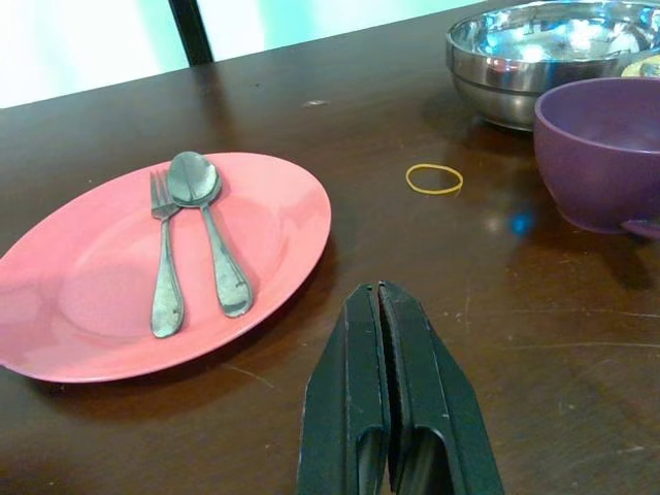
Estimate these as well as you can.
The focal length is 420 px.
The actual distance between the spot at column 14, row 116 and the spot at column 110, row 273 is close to 46.6 centimeters.
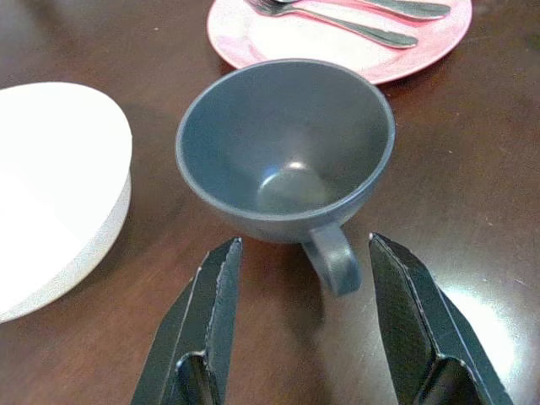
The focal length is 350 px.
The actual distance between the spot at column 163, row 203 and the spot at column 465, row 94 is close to 23.2 centimeters.
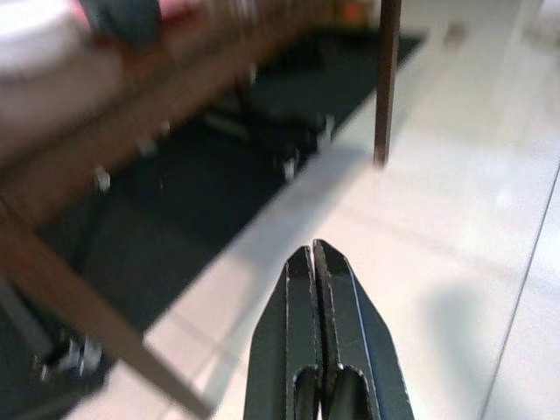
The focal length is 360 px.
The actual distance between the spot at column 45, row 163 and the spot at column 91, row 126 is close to 5.6 centimeters.
